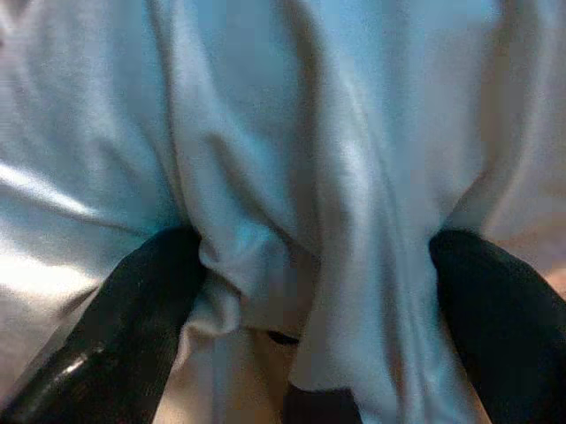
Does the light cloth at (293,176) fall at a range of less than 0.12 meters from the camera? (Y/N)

Y

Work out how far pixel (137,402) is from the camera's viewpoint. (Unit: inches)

I'd estimate 2.6 inches.

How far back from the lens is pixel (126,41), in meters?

Estimated at 0.068 meters.

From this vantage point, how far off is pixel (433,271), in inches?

Looks like 3.3 inches.

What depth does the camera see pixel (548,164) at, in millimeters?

79 millimeters or so.

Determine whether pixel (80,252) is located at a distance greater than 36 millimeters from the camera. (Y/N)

Y

